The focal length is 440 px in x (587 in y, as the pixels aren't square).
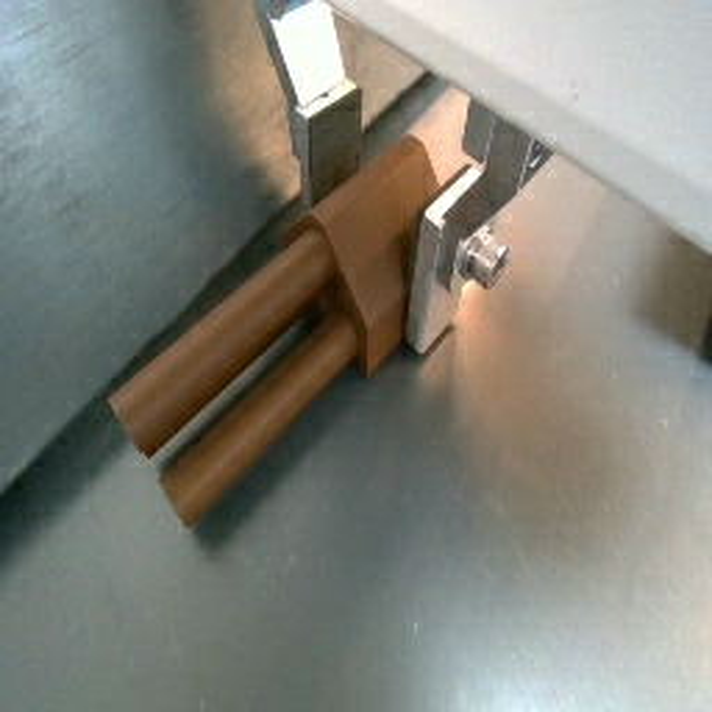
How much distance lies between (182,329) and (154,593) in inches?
2.45

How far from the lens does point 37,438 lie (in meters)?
0.119

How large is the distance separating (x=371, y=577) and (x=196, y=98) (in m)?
0.129

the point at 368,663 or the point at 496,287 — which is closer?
the point at 368,663

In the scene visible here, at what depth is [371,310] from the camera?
0.414 feet

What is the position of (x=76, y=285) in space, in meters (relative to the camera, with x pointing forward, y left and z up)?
(0.126, 0.079, 0.016)

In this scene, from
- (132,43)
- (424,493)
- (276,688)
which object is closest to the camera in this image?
(276,688)

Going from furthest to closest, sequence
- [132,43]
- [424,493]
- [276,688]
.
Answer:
[132,43], [424,493], [276,688]

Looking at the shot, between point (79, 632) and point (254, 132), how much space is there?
0.128 metres

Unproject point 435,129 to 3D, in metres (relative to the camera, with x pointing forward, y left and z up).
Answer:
(0.203, -0.041, 0.080)

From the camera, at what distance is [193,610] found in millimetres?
106

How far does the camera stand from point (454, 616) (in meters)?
0.103

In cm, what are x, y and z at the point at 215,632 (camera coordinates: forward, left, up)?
(10.3, 3.2, -4.9)

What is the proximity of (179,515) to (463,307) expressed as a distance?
10.1 centimetres

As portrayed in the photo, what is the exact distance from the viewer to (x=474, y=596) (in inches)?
4.12

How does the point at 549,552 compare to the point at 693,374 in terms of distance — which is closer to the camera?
the point at 549,552

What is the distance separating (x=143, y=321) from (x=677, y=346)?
0.169 metres

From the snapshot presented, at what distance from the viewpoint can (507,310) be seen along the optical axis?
0.484ft

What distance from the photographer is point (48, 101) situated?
126 millimetres

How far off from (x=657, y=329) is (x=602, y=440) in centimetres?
4.2

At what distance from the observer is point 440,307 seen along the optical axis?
131 mm

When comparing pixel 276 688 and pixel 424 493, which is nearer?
pixel 276 688

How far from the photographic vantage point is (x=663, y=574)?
0.105m
